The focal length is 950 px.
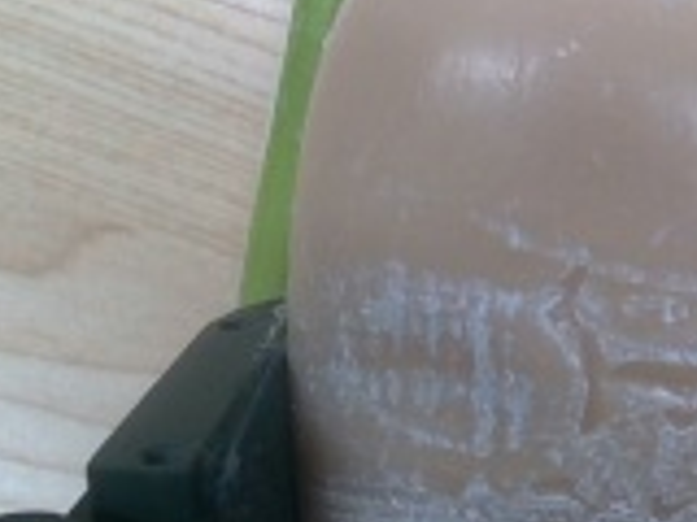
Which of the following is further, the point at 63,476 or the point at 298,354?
the point at 63,476

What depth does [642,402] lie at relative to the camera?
0.068m

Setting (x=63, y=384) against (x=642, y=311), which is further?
(x=63, y=384)

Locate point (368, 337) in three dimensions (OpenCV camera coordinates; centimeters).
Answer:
(0.2, 0.6, 7.5)

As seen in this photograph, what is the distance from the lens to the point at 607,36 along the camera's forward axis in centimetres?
6.5

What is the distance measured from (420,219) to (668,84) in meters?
0.020

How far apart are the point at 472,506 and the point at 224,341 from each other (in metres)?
0.030

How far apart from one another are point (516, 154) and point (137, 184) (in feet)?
0.356

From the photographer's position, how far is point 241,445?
0.244 feet

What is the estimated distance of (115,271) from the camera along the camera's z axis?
0.169 metres

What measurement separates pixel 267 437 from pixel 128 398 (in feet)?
0.315

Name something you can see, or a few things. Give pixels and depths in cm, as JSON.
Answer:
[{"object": "tan soap bar", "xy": [607, 315], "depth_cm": 6.7}]

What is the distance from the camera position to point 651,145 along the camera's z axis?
65 millimetres

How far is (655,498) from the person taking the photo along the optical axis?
0.069 meters

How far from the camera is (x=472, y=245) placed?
2.72 inches

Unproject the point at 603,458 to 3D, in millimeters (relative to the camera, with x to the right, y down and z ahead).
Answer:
(19, 15, 69)

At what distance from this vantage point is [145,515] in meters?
0.069
